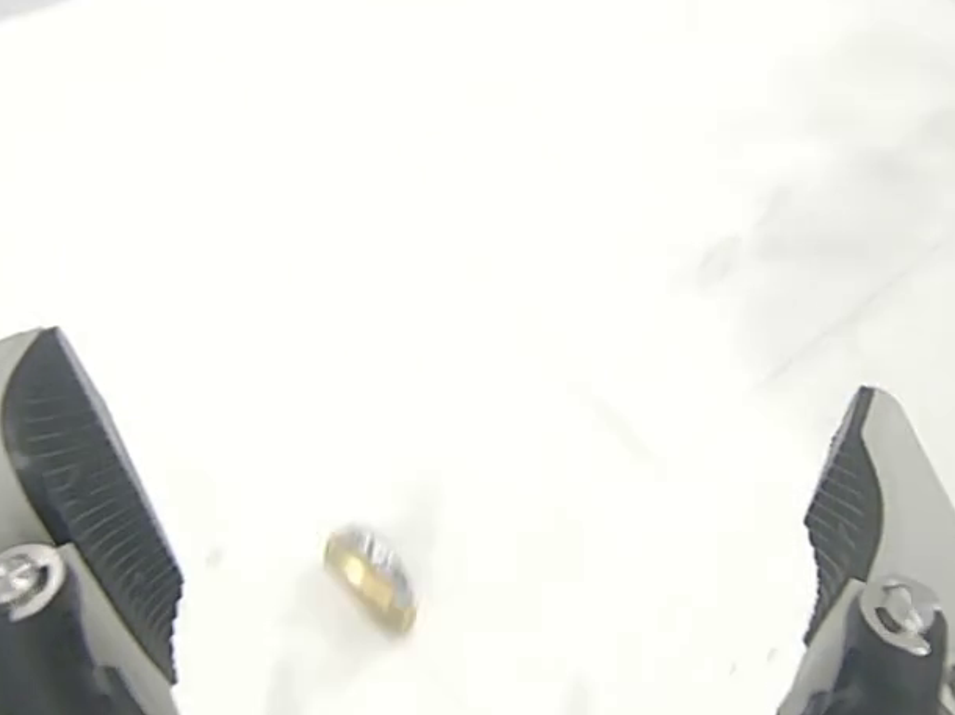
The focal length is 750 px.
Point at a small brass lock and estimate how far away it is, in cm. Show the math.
Location: (368, 584)
Endpoints: (334, 530), (416, 616)
Size in the image = √((416 − 334)² + (616 − 530)²) = 119 px
Real size ≈ 5.0 cm
Distance = focal length × real size ÷ size in the image = 750 × 5.0 ÷ 119 = 31.5 cm
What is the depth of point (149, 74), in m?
0.43
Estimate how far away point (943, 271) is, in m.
0.48
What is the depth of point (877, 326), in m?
0.44
